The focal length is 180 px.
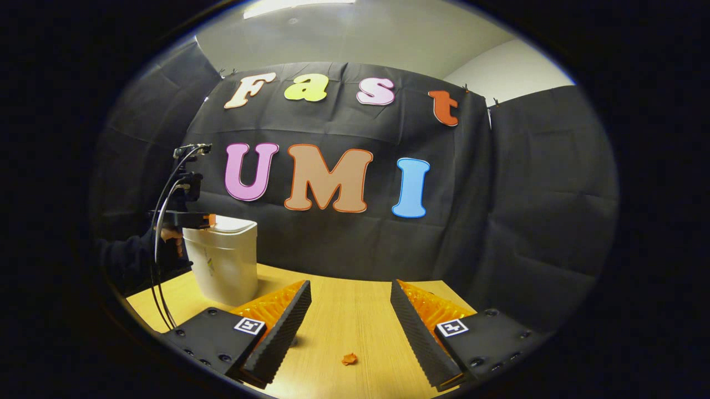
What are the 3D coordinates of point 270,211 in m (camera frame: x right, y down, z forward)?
(-0.292, -0.023, 0.629)

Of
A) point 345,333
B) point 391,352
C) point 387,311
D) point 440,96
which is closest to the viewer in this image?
point 391,352

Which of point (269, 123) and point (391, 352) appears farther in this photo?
point (269, 123)

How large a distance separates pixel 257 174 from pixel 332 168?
0.287m

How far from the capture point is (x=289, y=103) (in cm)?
57.4

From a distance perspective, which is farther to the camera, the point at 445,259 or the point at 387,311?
the point at 445,259

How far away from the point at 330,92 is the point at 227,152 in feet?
1.661

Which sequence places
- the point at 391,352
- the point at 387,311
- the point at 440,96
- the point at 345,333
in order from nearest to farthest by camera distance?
the point at 391,352, the point at 345,333, the point at 387,311, the point at 440,96

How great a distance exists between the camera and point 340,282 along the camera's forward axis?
23.39 inches

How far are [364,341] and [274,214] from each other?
547 mm

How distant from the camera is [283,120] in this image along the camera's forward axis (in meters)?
0.583

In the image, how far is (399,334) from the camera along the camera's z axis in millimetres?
340

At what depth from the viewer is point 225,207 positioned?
62.8cm

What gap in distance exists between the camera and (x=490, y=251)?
662 millimetres

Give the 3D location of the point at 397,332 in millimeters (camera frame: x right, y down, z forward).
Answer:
(117, 321, 348)

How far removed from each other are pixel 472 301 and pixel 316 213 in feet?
3.017

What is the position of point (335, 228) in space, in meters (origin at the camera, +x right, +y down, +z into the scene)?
(-0.049, 0.045, 0.641)

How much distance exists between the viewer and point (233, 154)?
59.7 centimetres

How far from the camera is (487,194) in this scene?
0.626m

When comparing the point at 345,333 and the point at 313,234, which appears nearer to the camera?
the point at 345,333

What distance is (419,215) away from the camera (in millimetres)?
639

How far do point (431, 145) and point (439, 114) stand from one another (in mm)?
186

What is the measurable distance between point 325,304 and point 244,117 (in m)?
0.867
